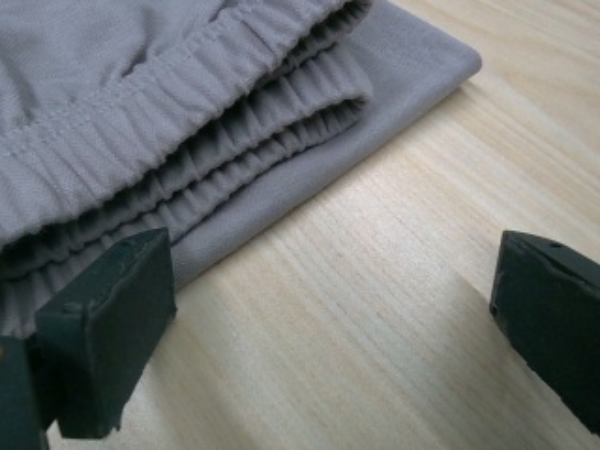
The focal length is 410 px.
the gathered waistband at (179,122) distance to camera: 99 mm
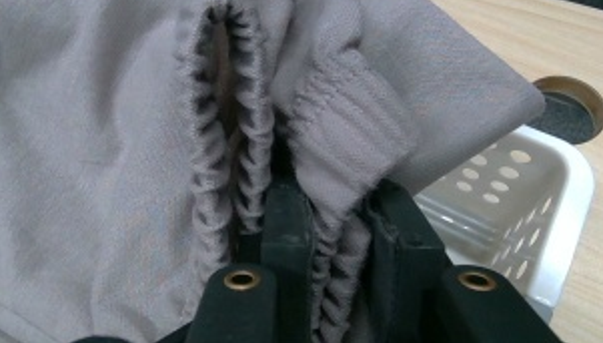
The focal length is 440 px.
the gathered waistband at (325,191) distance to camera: 96 mm
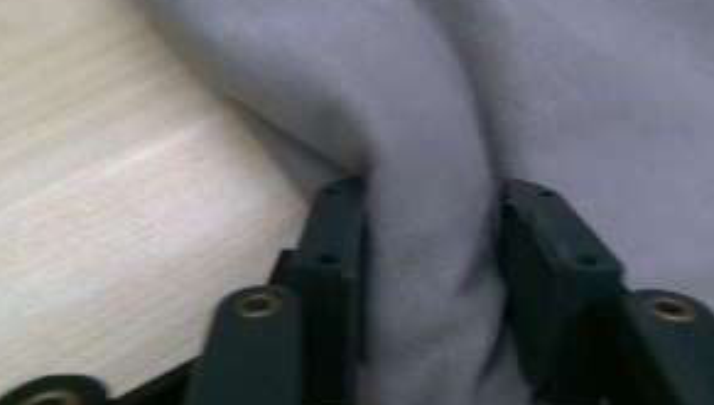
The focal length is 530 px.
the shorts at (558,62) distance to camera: 110 mm
